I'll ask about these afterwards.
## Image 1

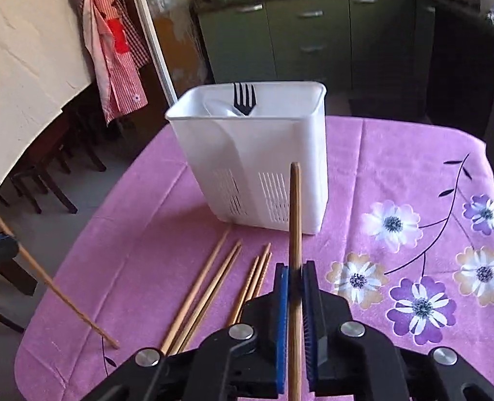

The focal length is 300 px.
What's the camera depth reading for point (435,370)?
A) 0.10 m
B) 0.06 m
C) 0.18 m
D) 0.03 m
B)
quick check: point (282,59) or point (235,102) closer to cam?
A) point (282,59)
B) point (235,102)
B)
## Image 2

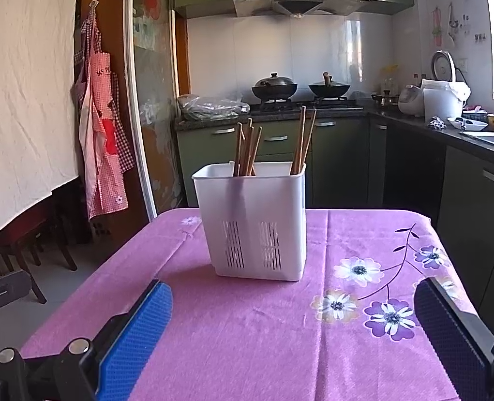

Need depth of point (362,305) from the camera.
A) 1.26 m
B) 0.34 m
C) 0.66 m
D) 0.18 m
B)
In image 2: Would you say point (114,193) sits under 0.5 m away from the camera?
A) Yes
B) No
B)
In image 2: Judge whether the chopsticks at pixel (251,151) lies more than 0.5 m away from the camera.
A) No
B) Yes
A)
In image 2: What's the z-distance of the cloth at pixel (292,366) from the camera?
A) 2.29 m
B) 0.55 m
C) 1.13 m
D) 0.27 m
D)
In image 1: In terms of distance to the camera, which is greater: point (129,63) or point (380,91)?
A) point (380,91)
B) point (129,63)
A)
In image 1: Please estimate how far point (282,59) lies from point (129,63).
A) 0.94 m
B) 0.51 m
A)
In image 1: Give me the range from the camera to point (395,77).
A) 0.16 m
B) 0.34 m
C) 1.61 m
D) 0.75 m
C)
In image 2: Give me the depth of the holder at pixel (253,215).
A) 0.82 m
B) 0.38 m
B)
